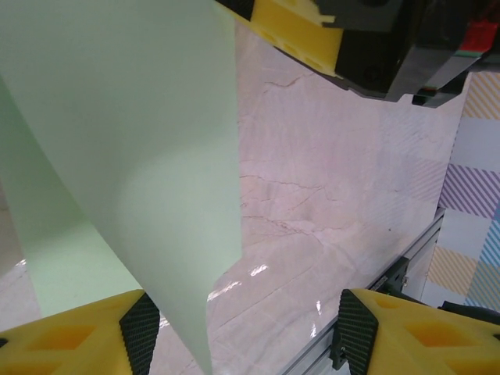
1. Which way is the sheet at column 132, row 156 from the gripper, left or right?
My answer: left.
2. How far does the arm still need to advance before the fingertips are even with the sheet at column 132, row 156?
4.4 centimeters forward.
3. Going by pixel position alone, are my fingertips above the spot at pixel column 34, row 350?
Yes.
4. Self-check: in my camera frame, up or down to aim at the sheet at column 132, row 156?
Up, in the camera frame.
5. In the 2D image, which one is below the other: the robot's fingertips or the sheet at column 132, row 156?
In the 2D image, the robot's fingertips are below the sheet at column 132, row 156.
